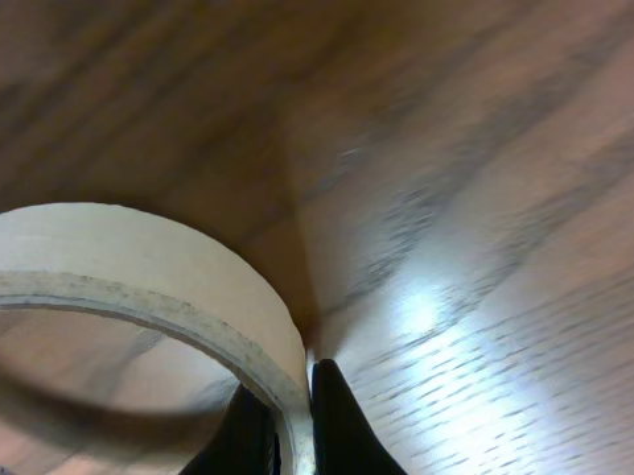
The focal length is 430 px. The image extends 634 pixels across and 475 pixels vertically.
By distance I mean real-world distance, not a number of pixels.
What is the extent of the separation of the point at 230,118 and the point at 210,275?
2.8 cm

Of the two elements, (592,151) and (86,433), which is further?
(86,433)

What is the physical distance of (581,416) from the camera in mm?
116

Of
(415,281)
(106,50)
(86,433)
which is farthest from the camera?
(86,433)

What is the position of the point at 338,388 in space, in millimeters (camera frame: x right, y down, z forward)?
(4, 27, 77)

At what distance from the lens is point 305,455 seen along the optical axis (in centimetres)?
8.0

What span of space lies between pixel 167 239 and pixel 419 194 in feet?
0.16

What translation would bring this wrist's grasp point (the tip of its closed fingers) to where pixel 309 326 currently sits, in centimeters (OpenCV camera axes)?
(0.2, -1.4, 0.4)

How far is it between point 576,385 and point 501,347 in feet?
0.08

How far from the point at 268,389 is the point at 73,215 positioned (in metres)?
0.05

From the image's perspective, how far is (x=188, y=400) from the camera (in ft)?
0.36

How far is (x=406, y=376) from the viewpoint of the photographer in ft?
0.35

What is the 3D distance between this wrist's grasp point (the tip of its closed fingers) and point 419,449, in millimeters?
48

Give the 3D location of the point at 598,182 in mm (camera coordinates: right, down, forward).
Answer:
(54, -11, 84)

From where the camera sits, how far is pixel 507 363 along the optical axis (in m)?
0.11

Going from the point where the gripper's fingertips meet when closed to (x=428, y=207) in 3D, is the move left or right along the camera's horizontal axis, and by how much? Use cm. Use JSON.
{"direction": "right", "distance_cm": 2.6}

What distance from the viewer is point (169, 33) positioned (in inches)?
2.72

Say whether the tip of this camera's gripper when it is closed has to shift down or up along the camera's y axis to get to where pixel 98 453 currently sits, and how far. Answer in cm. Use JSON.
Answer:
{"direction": "down", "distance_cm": 2.7}

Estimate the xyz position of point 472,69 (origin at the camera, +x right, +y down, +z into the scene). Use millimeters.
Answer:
(26, -29, 74)

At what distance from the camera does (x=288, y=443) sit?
3.07 inches

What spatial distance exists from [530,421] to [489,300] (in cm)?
4.4

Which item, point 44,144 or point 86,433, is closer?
point 44,144

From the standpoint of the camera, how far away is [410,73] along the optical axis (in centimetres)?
7.4

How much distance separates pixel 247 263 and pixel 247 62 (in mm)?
40

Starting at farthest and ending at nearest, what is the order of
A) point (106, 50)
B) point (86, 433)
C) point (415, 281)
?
1. point (86, 433)
2. point (415, 281)
3. point (106, 50)

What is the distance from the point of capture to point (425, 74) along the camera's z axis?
0.07 meters
